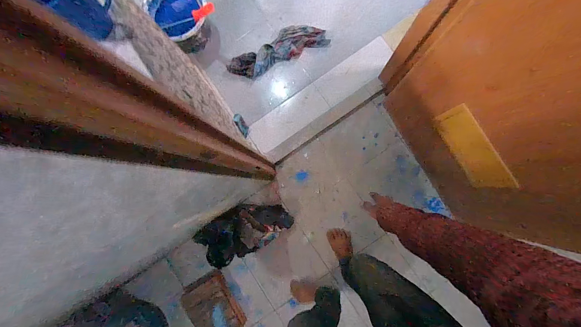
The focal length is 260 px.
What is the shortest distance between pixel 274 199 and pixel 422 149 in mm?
677

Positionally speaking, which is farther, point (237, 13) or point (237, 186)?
point (237, 13)

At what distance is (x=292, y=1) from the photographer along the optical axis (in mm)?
1312

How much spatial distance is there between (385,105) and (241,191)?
73.7 cm

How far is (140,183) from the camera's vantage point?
33.32 inches

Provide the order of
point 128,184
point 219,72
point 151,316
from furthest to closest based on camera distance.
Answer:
point 219,72
point 151,316
point 128,184

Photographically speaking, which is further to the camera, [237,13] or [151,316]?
[237,13]

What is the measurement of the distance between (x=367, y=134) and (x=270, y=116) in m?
0.472

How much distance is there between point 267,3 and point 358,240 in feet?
4.067

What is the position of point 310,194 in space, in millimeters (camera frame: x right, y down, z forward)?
(92, 139, 1168)

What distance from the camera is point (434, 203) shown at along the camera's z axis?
1080mm

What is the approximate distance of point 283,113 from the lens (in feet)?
4.169

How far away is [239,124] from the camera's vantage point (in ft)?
4.037

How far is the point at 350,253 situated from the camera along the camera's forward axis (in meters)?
1.100

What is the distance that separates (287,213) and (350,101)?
583mm

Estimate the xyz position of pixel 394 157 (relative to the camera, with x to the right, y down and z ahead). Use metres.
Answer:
(0.456, -0.027, 1.130)

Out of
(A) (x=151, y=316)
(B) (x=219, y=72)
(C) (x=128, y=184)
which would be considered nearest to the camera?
(C) (x=128, y=184)

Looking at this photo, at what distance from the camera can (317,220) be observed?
3.761 ft

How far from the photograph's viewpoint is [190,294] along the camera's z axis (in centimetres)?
110.6

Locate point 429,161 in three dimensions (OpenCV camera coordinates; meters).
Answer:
(0.584, -0.008, 1.085)

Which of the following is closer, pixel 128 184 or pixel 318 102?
pixel 128 184

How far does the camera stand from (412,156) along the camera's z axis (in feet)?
3.644

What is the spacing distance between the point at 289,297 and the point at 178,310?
496 millimetres
